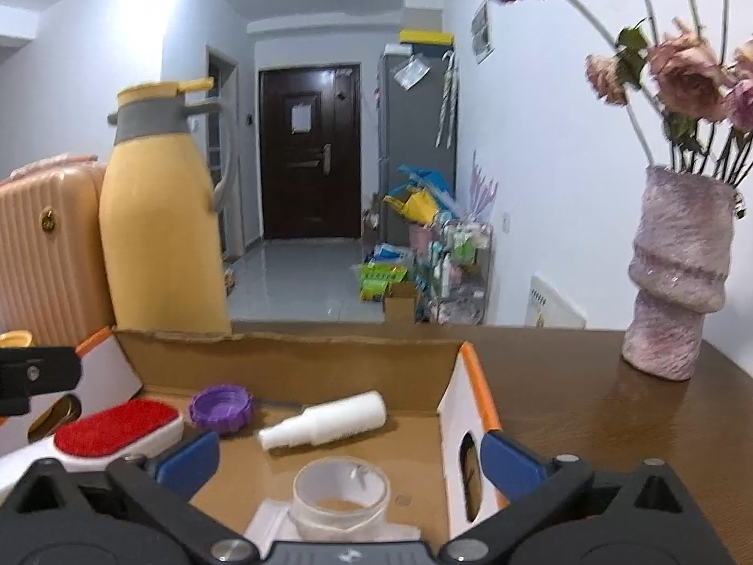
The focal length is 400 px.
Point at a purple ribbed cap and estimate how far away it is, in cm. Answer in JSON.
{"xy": [221, 407], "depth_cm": 31.2}
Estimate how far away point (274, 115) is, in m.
3.963
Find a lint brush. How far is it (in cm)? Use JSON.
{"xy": [116, 426], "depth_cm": 23.1}
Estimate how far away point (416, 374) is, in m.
0.317
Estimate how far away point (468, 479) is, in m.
0.221
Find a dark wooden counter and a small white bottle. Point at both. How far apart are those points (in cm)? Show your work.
Dark wooden counter: at (621, 434), depth ≈ 29.3 cm
Small white bottle: at (329, 421), depth ≈ 28.8 cm
Offset in the image plane ≈ 25.8 cm
Depth offset = 29.3 − 28.8 = 0.5 cm
Distance = √(offset in the image plane² + depth offset²) = √(25.8² + 0.5²) = 25.8 cm
